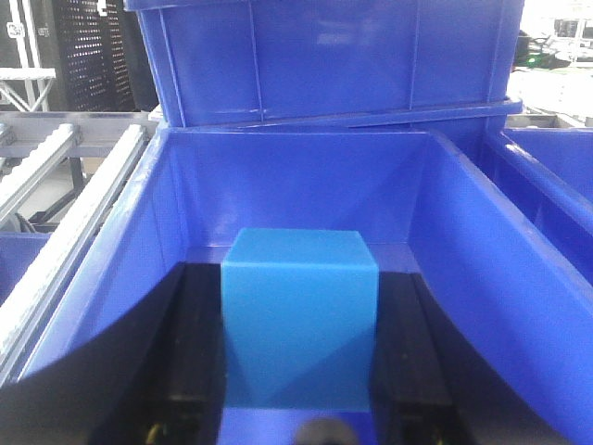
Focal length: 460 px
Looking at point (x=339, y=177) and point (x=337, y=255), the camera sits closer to point (x=337, y=255).
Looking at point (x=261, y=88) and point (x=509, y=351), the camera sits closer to point (x=509, y=351).
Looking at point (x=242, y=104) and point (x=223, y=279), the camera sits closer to point (x=223, y=279).
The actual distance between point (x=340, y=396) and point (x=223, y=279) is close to 3.9cm.
